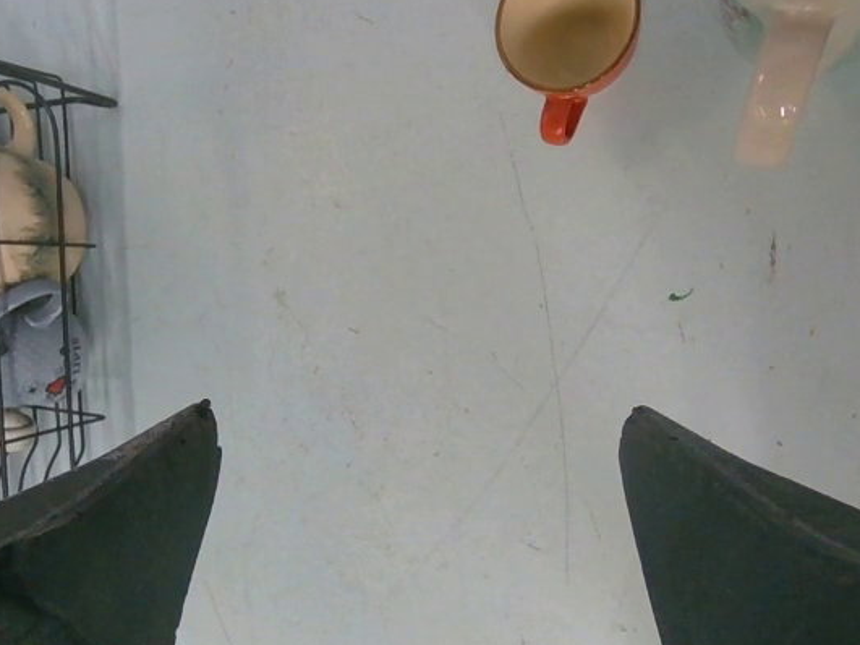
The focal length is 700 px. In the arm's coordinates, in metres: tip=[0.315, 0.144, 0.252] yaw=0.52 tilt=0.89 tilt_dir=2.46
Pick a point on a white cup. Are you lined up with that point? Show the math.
White cup: at (799, 15)
Where the gripper would land, going straight down: (604, 341)
Error right in the image ≈ 0.078 m
Error up in the image ≈ 0.113 m
Image right, in the arm's axes = (cos(yaw), sin(yaw)) = (cos(0.52), sin(0.52)) = (0.868, 0.497)
Image up, in the arm's axes = (-sin(yaw), cos(yaw)) = (-0.497, 0.868)
Move = error right · image right + error up · image up = 0.078 · (0.868, 0.497) + 0.113 · (-0.497, 0.868) = (0.012, 0.137) m
New position = tip + move = (0.315, 0.144) + (0.012, 0.137) = (0.327, 0.281) m
Distance to move = √(0.012² + 0.137²) = 0.138 m
Lined up (within 0.02 m)? 0.138 ≥ 0.02, so no
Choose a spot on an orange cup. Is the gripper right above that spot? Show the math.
Orange cup: at (569, 8)
Where the gripper would land, going straight down: (604, 341)
Error right in the image ≈ -0.016 m
Error up in the image ≈ 0.165 m
Image right, in the arm's axes = (cos(yaw), sin(yaw)) = (cos(0.52), sin(0.52)) = (0.868, 0.497)
Image up, in the arm's axes = (-sin(yaw), cos(yaw)) = (-0.497, 0.868)
Move = error right · image right + error up · image up = -0.016 · (0.868, 0.497) + 0.165 · (-0.497, 0.868) = (-0.096, 0.135) m
New position = tip + move = (0.315, 0.144) + (-0.096, 0.135) = (0.219, 0.279) m
Distance to move = √((-0.096)² + 0.135²) = 0.166 m
Lined up (within 0.02 m)? 0.166 ≥ 0.02, so no
